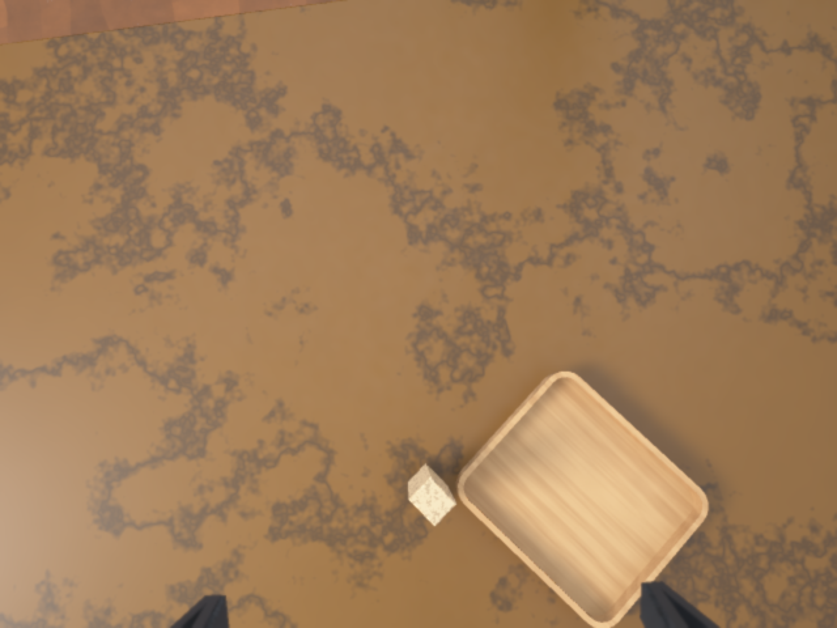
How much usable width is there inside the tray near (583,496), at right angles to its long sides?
10.6 centimeters
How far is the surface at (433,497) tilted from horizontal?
0 deg
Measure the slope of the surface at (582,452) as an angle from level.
0 deg
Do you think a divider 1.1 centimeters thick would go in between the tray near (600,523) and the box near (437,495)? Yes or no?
No
